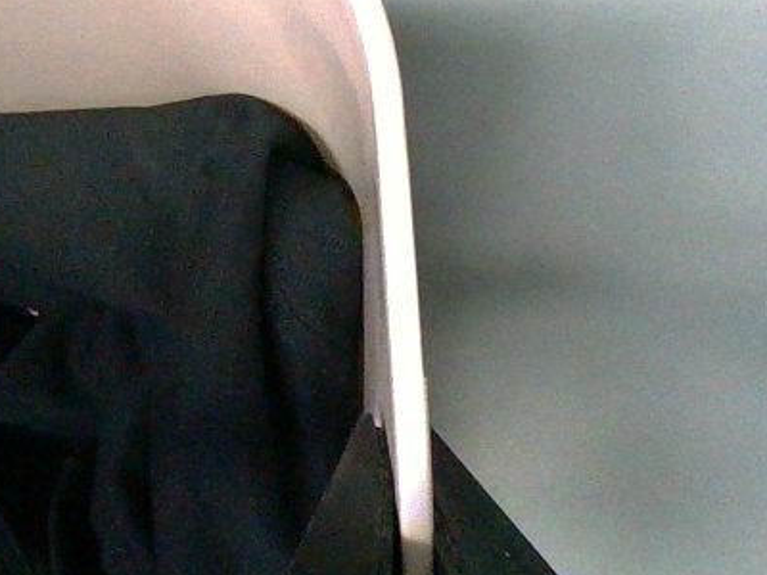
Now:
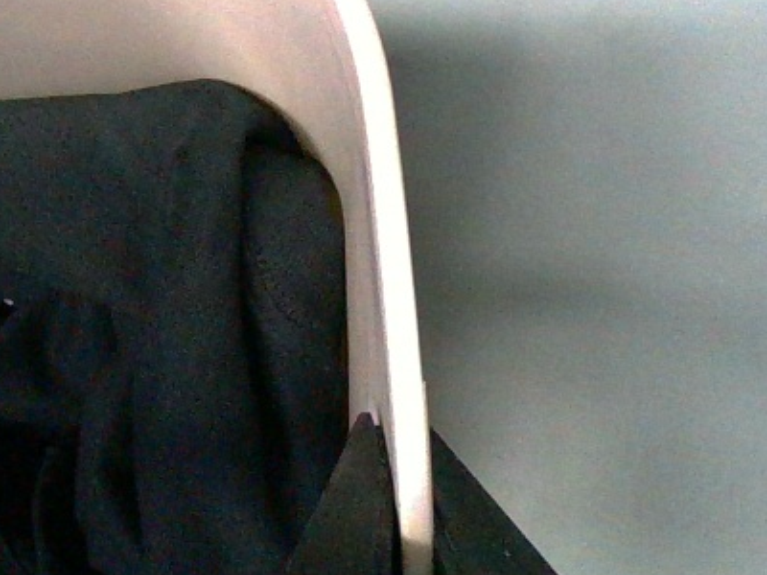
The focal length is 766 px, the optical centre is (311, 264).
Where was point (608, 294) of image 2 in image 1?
[608, 281]
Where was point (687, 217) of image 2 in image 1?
[688, 204]
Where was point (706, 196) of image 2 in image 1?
[707, 183]
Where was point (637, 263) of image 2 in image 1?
[637, 250]
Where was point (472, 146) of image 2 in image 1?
[472, 128]
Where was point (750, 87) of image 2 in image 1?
[754, 72]
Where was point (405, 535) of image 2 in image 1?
on the gripper
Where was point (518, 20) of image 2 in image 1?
out of view
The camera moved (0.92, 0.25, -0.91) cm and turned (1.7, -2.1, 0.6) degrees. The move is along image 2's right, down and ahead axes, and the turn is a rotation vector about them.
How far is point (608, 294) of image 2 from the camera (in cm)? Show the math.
Same point in image 1: (608, 281)
Lens distortion: small
Without the rotation = (608, 281) rotated by (-1.7, 2.1, -0.6) degrees = (641, 301)
Parallax in x = 641 - 608 = 33 px
Pixels from centre = 641 - 311 = 330 px
Depth = (focal length * move right - pixels from centre * move ahead) / parallax = (766 * 0.92 - 330 * (-0.91)) / 33 = (704.72 - (-300.3)) / 33 = 1005.02 / 33 = 30.5 cm
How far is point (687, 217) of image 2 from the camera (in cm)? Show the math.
Same point in image 1: (688, 204)
Lens distortion: small
Without the rotation = (688, 204) rotated by (-1.7, 2.1, -0.6) degrees = (722, 222)
Parallax in x = 722 - 687 = 35 px
Pixels from centre = 722 - 311 = 411 px
Depth = (focal length * move right - pixels from centre * move ahead) / parallax = (766 * 0.92 - 411 * (-0.91)) / 35 = (704.72 - (-374.01)) / 35 = 1078.73 / 35 = 30.8 cm
